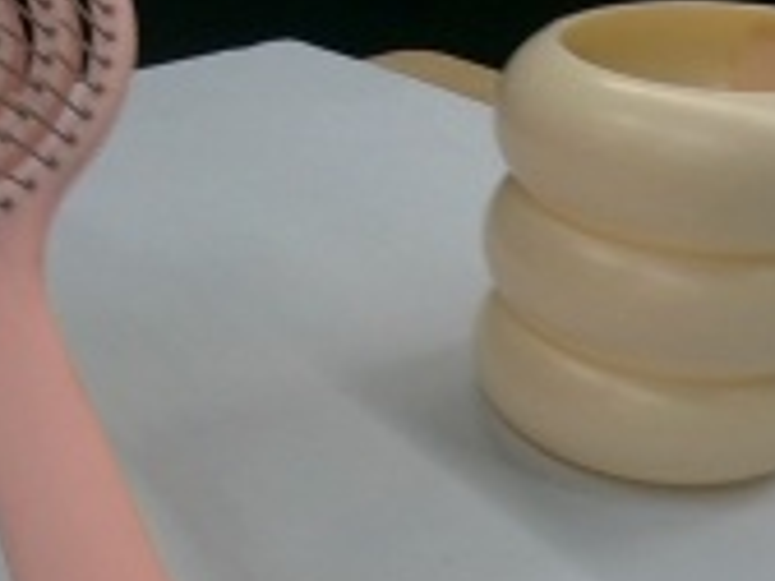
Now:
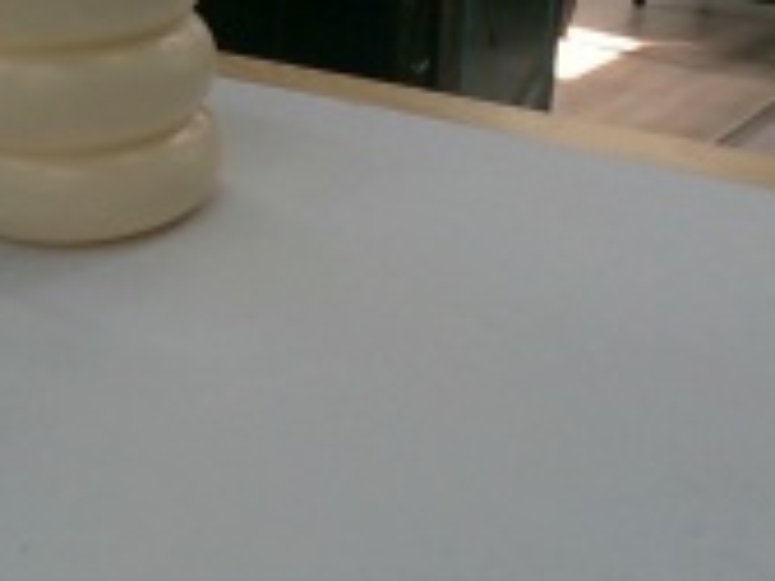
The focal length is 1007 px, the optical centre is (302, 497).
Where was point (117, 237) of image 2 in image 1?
[684, 477]
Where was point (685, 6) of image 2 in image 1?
out of view
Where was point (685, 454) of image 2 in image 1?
out of view
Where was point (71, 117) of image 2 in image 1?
[688, 339]
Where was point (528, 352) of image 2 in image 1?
out of view
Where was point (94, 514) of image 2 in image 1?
out of view
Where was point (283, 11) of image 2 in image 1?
hidden
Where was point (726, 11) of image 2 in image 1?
out of view
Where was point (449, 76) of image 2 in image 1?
out of view
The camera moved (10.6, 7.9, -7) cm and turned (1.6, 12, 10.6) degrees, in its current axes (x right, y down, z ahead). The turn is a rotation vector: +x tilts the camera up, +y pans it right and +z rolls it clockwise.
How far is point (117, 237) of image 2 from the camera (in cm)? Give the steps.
Match in image 1: (684, 477)
Lens distortion: small
Without the rotation = (684, 477) rotated by (-1.6, -12, -10.6) degrees = (451, 458)
Parallax in x = 451 - 117 = 334 px
Pixels from centre = 451 - 302 = 149 px
Depth = (focal length * move right - pixels from centre * move ahead) / parallax = (1007 * 10.6 - 149 * (-7)) / 334 = (10674.2 - (-1043)) / 334 = 11717.2 / 334 = 35.1 cm
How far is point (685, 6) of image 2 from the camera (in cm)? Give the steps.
Match in image 1: out of view, so can't triangulate
Estimated depth ~ 365.4 cm
